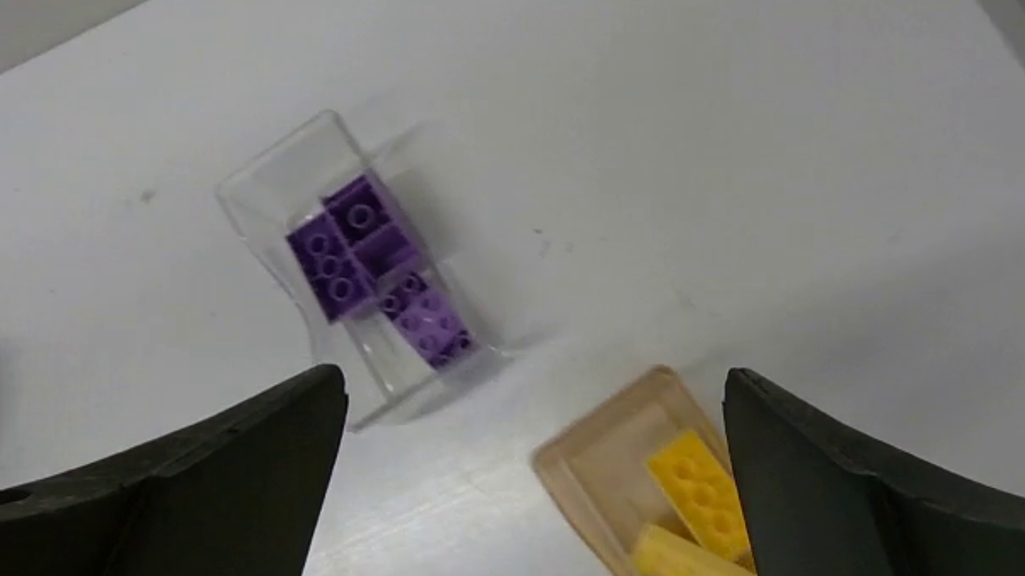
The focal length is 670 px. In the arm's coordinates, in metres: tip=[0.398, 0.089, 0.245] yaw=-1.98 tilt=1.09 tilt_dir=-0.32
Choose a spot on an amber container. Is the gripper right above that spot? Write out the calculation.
Amber container: pixel (593, 481)
Spot straight below the gripper: (622, 418)
Error right in the picture ≈ -0.016 m
Error up in the picture ≈ -0.035 m
Picture right, in the arm's axes = (cos(yaw), sin(yaw)) = (cos(-1.98), sin(-1.98)) = (-0.398, -0.917)
Picture up, in the arm's axes = (-sin(yaw), cos(yaw)) = (0.917, -0.398)
Move = error right × picture right + error up × picture up = -0.016 × (-0.398, -0.917) + (-0.035) × (0.917, -0.398) = (-0.026, 0.029) m
Target = tip + move = (0.398, 0.089) + (-0.026, 0.029) = (0.372, 0.118) m
Distance to move = √((-0.026)² + 0.029²) = 0.039 m
Lined up (within 0.02 m)? 0.039 ≥ 0.02, so no
